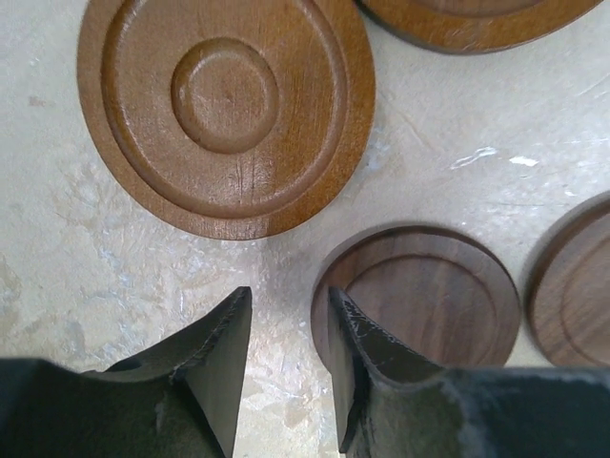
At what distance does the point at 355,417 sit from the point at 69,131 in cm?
15.6

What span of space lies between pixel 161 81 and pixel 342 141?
0.07 metres

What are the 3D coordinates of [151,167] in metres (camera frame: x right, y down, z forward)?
(-0.062, -0.025, 0.144)

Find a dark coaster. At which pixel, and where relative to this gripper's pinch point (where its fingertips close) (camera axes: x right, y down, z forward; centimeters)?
(415, 305), offset (5.3, 0.6, 0.9)

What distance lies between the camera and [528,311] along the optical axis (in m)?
0.15

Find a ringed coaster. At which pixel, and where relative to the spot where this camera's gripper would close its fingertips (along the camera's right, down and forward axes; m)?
(229, 105), offset (-0.022, -0.072, -0.010)

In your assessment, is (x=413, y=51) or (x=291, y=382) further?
(x=291, y=382)

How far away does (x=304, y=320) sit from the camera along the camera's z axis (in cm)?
17.2

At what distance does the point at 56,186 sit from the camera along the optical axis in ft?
0.53

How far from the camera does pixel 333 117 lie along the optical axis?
133 mm

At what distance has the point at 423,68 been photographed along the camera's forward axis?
0.13 meters

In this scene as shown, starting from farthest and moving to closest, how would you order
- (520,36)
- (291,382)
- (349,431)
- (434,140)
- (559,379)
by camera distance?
(291,382), (434,140), (520,36), (349,431), (559,379)

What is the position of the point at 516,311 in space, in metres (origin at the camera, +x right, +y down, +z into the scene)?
(0.087, 0.033, 0.155)

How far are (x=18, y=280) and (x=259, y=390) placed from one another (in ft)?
0.43

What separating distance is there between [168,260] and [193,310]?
27 millimetres

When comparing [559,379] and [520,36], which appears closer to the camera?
[559,379]

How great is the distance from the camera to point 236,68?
13.3 centimetres

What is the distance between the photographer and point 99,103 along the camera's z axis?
0.448 ft

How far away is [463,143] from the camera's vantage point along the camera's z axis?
140 mm
